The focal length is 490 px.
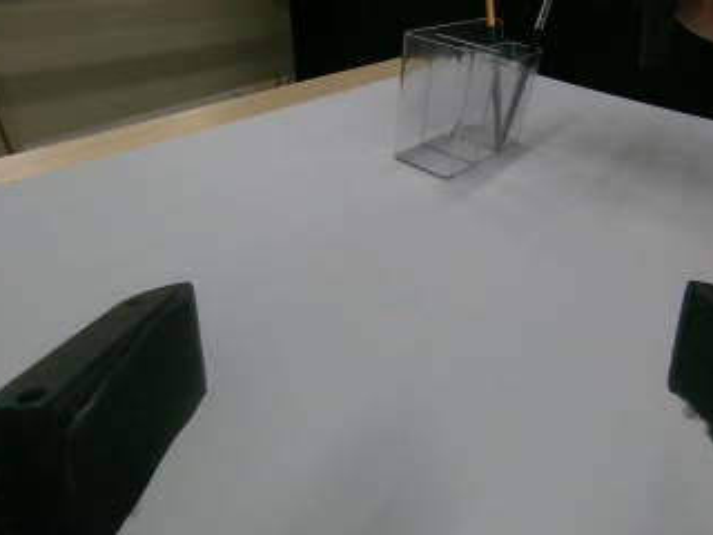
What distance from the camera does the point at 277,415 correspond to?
20.6 cm

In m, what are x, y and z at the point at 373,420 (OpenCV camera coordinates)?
(0.007, 0.065, 0.206)

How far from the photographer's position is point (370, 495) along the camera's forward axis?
0.180 meters

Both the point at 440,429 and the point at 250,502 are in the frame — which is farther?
the point at 440,429

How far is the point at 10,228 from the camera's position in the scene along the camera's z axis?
12.00 inches

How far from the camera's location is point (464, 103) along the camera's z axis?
34.9 cm

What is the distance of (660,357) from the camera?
24.1cm

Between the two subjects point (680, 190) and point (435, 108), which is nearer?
point (435, 108)

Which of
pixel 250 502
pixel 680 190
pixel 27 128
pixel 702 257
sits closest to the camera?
pixel 250 502

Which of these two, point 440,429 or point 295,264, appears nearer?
point 440,429

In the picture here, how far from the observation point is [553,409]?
0.214 m

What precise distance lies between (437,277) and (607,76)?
90.7 cm

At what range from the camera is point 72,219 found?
1.037 ft

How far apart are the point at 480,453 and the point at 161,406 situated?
15.3 centimetres

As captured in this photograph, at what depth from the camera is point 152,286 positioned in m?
0.270

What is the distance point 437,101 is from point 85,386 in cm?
34.2

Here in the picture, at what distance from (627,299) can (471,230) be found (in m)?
0.107

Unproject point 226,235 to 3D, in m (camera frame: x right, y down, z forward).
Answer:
(-0.082, -0.020, 0.312)

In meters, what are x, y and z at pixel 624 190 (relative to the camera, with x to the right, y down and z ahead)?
(0.225, -0.064, 0.389)

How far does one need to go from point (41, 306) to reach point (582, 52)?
1.066 meters

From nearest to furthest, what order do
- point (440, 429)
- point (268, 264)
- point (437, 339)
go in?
point (440, 429), point (437, 339), point (268, 264)

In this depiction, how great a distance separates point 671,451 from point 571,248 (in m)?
0.152

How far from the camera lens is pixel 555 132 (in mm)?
486
